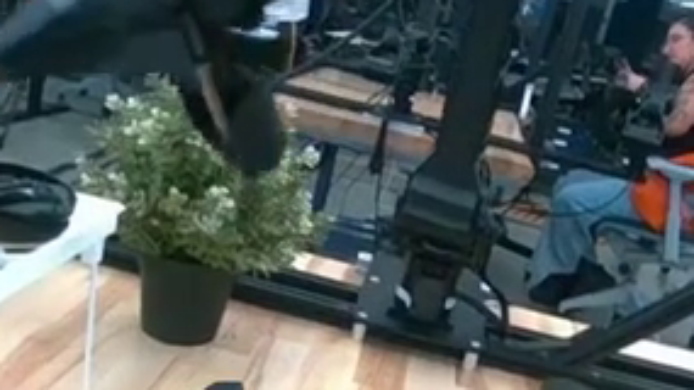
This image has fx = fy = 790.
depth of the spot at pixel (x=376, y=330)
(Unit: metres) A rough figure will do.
0.75
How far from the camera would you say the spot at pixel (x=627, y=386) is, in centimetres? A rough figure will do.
73
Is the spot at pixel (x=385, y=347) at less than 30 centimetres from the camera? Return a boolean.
False
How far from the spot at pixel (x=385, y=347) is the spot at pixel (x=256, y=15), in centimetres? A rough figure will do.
46
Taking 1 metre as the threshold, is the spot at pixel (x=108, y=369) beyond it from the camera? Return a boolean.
False
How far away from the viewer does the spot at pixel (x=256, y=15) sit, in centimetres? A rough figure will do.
34
